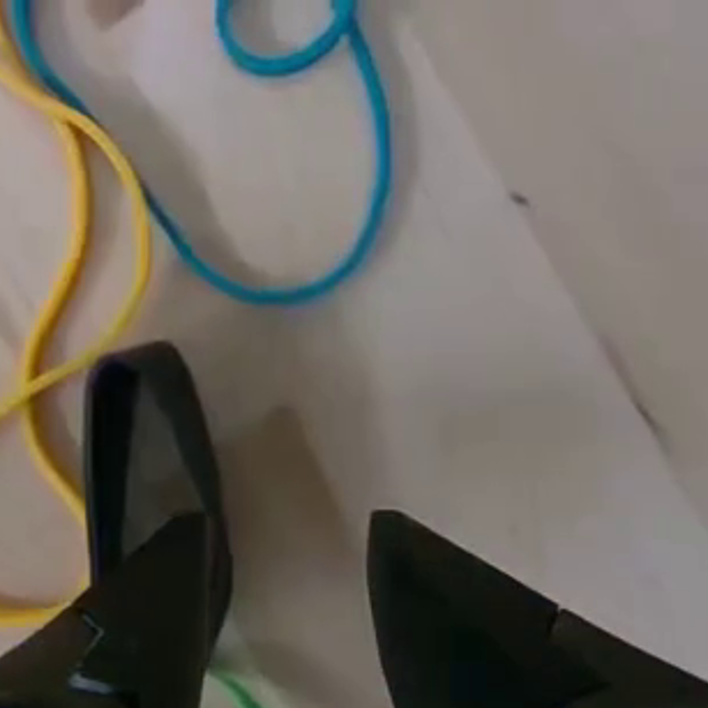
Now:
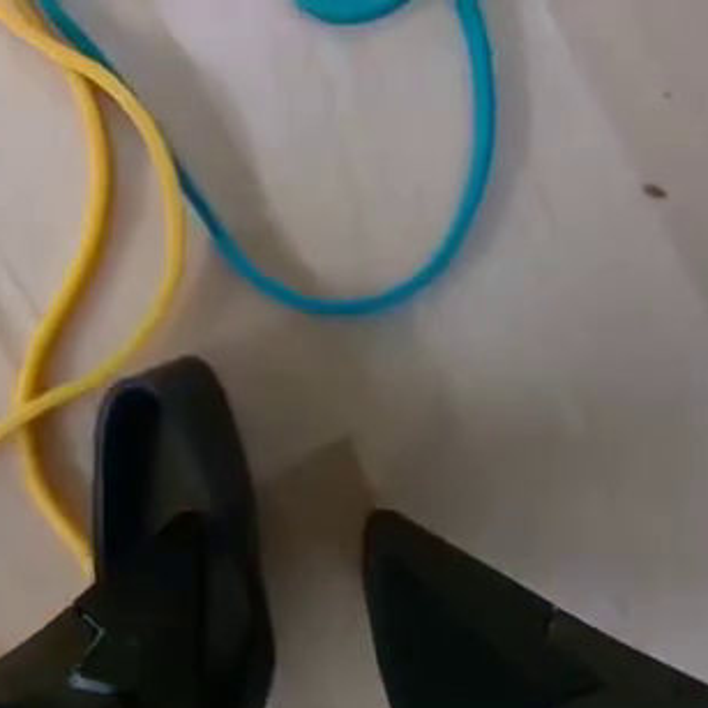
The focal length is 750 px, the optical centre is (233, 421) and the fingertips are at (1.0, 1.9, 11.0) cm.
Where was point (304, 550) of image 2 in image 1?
[262, 500]
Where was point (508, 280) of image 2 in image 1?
[409, 272]
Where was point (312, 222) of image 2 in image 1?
[251, 230]
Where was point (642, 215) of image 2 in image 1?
[509, 217]
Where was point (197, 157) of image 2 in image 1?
[160, 185]
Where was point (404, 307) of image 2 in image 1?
[328, 296]
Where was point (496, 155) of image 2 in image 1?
[394, 175]
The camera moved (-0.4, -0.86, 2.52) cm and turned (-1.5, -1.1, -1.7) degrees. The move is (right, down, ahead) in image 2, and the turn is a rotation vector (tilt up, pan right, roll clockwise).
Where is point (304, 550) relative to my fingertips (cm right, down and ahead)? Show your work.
In image 1: (262, 500)
Lens distortion: small
Corrected for the turn = (262, 500) rotated by (1.5, 1.1, 1.7) degrees = (274, 481)
Disparity in y = 481 - 550 = -69 px
Pixels from centre = 481 - 421 = 60 px
Depth = (focal length × move down - pixels from centre × move ahead) / disparity = (750 × (-0.86) - 60 × 2.52) / (-69) = (-645 - 151.2) / (-69) = -796.2 / (-69) = 11.5 cm
Right of the camera = (x - centre x) × depth / focal length = (304 - 233) × 11.5 / 750 = 1.1 cm
Down from the camera = (y - centre y) × depth / focal length = (550 - 421) × 11.5 / 750 = 2.0 cm
Offset = (right, down, depth) - fingertips = (1.1, 2.0, 11.5) - (1.0, 1.9, 11.0) = (0.1, 0.1, 0.5) cm
Between the fingers? yes
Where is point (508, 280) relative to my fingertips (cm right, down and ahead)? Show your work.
In image 1: (409, 272)
Lens distortion: small
Corrected for the turn = (409, 272) rotated by (1.5, 1.1, 1.7) degrees = (430, 256)
Disparity in x = 430 - 508 = -78 px
Pixels from centre = 430 - 233 = 197 px
Depth = (focal length × move right - pixels from centre × move ahead) / disparity = (750 × (-0.4) - 197 × 2.52) / (-78) = (-300 - 496.44) / (-78) = -796.44 / (-78) = 10.2 cm
Right of the camera = (x - centre x) × depth / focal length = (508 - 233) × 10.2 / 750 = 3.7 cm
Down from the camera = (y - centre y) × depth / focal length = (280 - 421) × 10.2 / 750 = -1.9 cm
Offset = (right, down, depth) - fingertips = (3.7, -1.9, 10.2) - (1.0, 1.9, 11.0) = (2.7, -3.8, -0.8) cm
Between the fingers? no
